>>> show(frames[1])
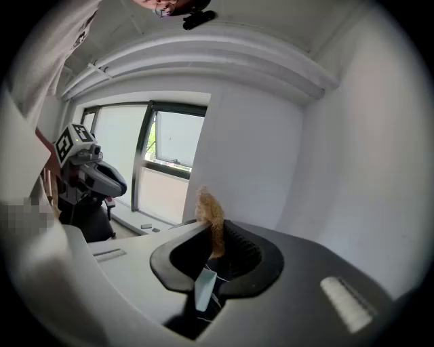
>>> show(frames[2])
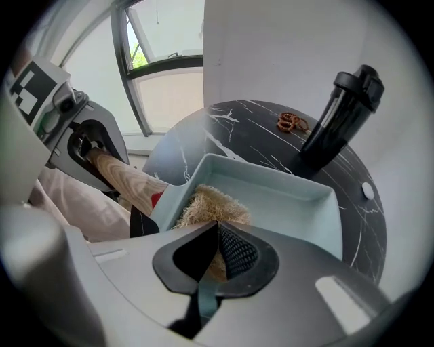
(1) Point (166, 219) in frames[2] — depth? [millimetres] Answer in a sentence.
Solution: I'd say 85 mm.
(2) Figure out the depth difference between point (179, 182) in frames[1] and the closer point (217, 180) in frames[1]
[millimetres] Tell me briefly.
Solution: Around 330 mm deeper.
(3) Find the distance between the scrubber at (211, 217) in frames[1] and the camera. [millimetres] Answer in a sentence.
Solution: The scrubber at (211, 217) in frames[1] sits about 110 mm away.
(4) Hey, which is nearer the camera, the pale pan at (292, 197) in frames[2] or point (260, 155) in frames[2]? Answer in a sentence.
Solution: Pretty sure it's the pale pan at (292, 197) in frames[2].
